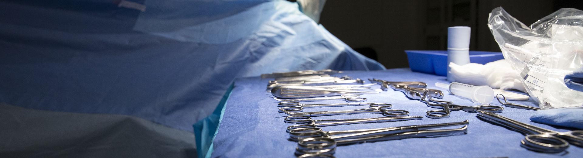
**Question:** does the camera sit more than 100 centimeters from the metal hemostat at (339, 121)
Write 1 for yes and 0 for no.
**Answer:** 0

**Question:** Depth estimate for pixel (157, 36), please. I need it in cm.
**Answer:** 128.5 centimeters

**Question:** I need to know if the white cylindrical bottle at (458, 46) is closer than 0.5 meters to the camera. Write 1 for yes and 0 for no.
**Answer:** 0

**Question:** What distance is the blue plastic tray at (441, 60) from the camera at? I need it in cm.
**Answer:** 113.6 centimeters

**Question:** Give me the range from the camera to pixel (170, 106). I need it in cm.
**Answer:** 124.2 centimeters

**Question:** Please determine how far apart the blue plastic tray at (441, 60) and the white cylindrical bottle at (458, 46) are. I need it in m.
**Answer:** 0.143 meters

